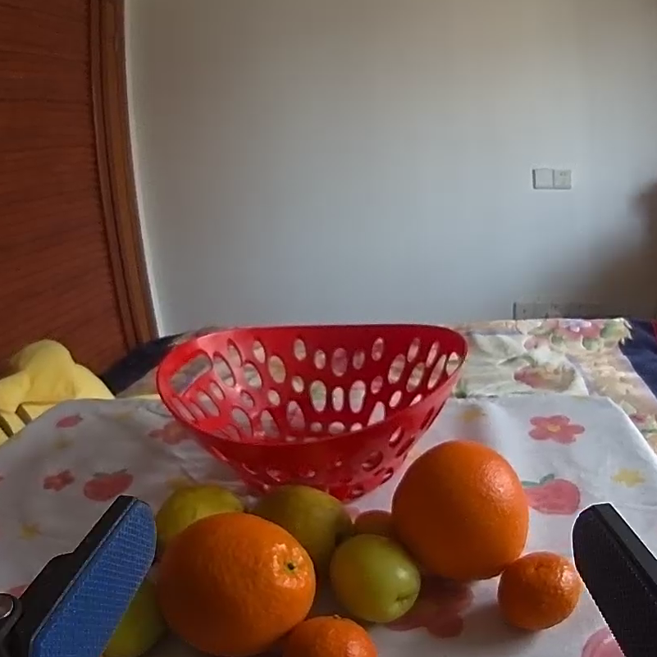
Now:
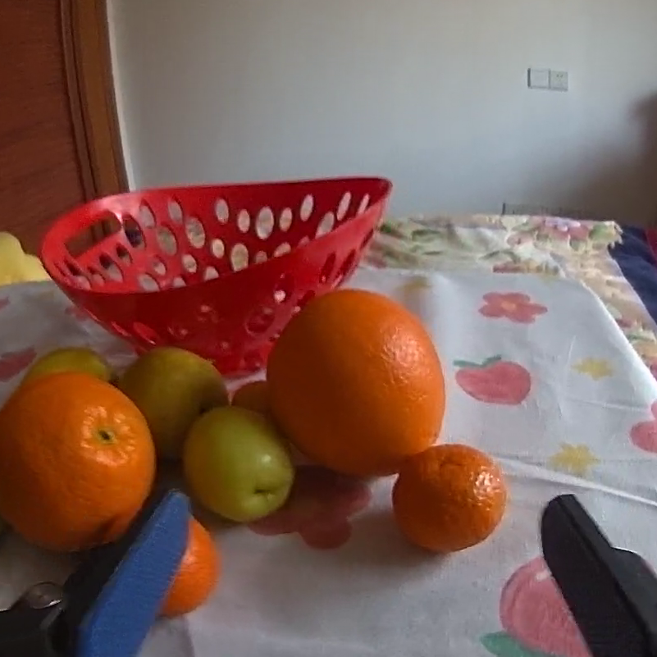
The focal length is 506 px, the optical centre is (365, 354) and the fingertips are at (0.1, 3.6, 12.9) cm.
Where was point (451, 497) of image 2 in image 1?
[547, 591]
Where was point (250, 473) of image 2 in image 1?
[393, 586]
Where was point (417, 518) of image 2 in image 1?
[520, 608]
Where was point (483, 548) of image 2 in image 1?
[565, 623]
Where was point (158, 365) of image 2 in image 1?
[298, 503]
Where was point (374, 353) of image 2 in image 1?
[486, 493]
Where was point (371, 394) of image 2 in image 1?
[485, 523]
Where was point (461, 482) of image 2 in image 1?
[552, 580]
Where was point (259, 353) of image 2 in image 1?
[363, 485]
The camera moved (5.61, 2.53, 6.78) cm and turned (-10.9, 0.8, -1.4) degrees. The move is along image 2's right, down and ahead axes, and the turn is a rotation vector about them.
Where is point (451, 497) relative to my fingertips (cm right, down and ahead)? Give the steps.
Match in image 1: (547, 591)
Lens distortion: too large to triangulate
Depth by eye ~ 18.2 cm
Right of the camera ~ 3.2 cm
Down from the camera ~ 5.3 cm
Offset = (right, down, depth) - fingertips = (3.2, 5.3, 18.2) - (0.1, 3.6, 12.9) = (3.1, 1.7, 5.3) cm
Between the fingers? no
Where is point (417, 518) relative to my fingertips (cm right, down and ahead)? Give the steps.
Match in image 1: (520, 608)
Lens distortion: too large to triangulate
Depth by eye ~ 18.8 cm
Right of the camera ~ 2.0 cm
Down from the camera ~ 6.3 cm
Offset = (right, down, depth) - fingertips = (2.0, 6.3, 18.8) - (0.1, 3.6, 12.9) = (1.9, 2.7, 5.9) cm
Between the fingers? no
